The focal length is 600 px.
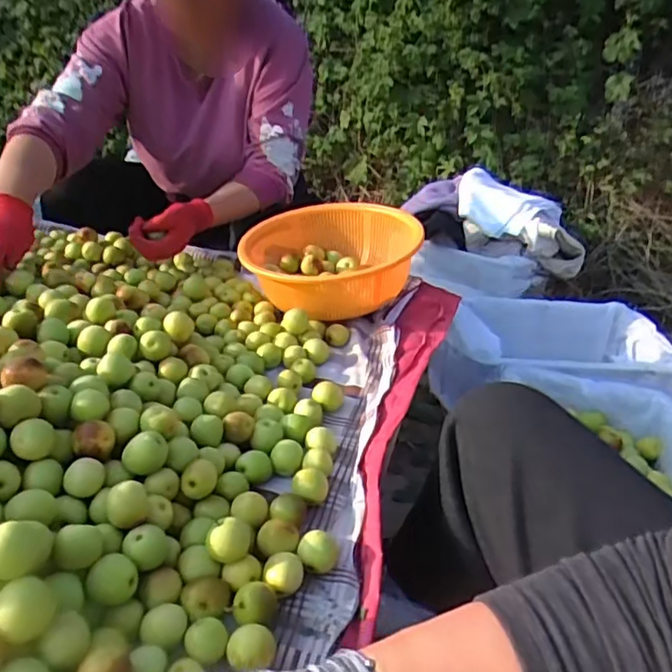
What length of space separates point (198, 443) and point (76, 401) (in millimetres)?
113

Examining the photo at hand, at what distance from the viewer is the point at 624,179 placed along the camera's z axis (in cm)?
203.2

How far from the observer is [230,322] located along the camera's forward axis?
0.807 metres

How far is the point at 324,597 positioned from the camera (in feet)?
1.557

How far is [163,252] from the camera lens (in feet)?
2.952

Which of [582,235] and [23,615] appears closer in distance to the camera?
[23,615]

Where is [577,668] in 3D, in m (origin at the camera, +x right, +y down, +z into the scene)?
(0.121, 0.167, 0.300)

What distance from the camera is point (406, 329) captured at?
82.8cm

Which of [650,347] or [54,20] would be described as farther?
[54,20]

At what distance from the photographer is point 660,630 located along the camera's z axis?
301 mm

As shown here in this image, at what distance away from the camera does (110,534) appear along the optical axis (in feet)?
1.483

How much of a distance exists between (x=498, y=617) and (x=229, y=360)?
47.0 cm

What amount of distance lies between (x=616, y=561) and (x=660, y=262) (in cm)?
200.2

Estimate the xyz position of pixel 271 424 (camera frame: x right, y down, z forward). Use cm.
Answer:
(-6.6, 9.0, 61.0)

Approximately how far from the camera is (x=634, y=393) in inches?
40.73

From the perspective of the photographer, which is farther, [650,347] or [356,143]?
[356,143]

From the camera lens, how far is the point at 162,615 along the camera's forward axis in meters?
0.424

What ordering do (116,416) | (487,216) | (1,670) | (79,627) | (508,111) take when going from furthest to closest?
(508,111) > (487,216) > (116,416) > (79,627) > (1,670)

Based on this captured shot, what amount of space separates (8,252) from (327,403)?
1.479ft

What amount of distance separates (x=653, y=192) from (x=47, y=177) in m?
1.967

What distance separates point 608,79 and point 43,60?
83.30 inches

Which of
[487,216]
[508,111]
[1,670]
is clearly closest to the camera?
[1,670]

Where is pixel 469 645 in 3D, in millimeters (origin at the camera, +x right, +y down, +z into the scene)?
(68, 158, 306)
